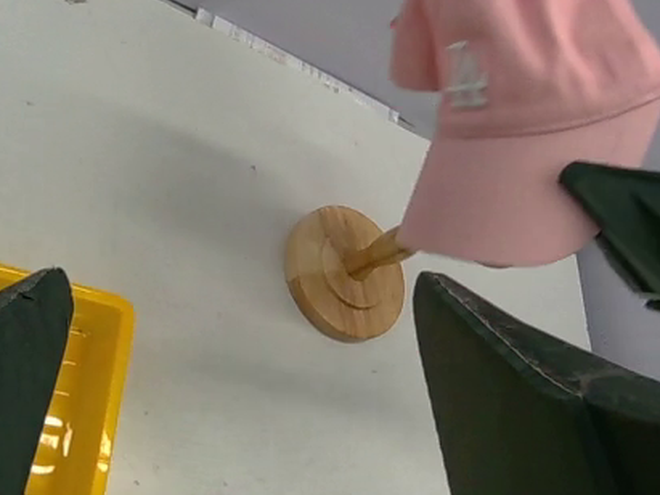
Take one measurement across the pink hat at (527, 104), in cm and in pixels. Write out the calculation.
Actual size ≈ 16.8 cm
Edges: (394, 47), (644, 154)
Size in pixels = √((644 - 394)² + (154 - 47)²) = 272 px
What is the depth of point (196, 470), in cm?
54.5
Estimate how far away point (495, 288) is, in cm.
86.1
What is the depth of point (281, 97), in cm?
78.1
